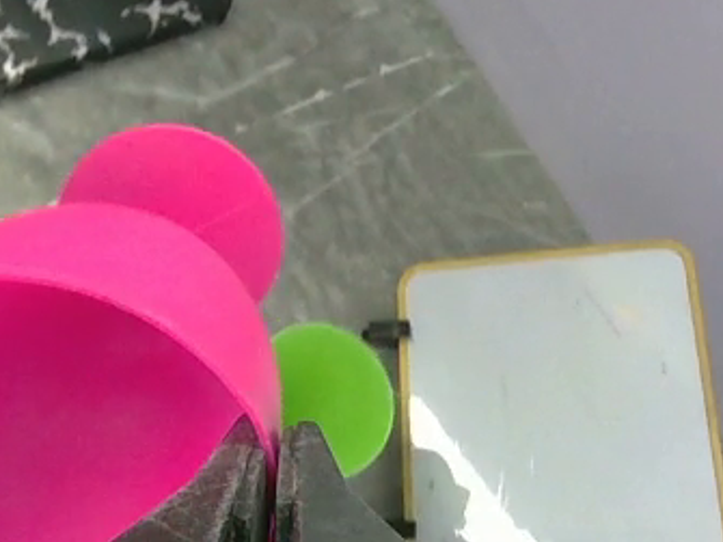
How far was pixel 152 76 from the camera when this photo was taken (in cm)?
66.8

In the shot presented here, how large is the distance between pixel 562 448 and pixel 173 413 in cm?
44.5

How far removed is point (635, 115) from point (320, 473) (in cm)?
64.6

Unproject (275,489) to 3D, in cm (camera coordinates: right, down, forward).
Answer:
(-1.3, 3.2, 12.1)

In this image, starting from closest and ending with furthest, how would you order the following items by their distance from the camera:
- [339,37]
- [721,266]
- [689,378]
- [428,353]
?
1. [689,378]
2. [428,353]
3. [721,266]
4. [339,37]

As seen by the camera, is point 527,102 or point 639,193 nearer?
point 639,193

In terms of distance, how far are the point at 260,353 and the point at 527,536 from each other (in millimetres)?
469

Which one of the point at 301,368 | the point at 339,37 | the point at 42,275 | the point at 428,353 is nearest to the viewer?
the point at 42,275

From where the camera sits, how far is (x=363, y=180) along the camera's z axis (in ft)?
2.326

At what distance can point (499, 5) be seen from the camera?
76.3 centimetres

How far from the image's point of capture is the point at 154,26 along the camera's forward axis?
0.665 meters

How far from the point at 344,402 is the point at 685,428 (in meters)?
0.241

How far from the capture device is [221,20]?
0.706 metres

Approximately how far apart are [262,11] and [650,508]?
49.8cm

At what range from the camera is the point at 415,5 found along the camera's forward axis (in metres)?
0.805

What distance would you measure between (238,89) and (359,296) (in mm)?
196

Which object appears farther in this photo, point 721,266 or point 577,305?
point 721,266

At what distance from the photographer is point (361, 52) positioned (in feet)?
2.489

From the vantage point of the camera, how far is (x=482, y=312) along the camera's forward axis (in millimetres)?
631

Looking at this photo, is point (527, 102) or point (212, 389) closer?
point (212, 389)

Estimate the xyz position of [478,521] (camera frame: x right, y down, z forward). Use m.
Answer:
(0.079, 0.172, 0.576)

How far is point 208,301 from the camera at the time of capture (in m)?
0.142

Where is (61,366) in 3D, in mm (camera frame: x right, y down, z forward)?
(-65, 21, 180)
